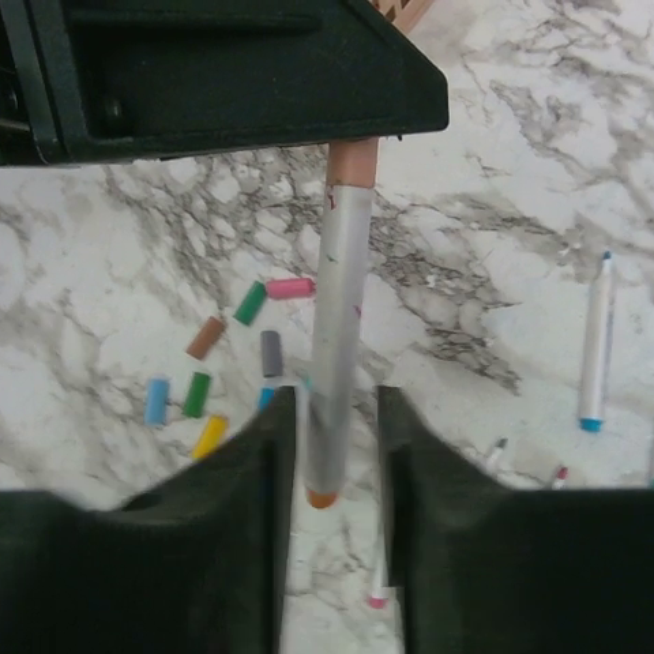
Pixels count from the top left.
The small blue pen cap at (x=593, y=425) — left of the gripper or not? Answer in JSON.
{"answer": false}
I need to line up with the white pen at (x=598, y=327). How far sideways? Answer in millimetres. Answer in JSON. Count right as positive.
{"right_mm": 153}
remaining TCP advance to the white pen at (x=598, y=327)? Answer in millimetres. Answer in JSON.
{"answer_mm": 126}
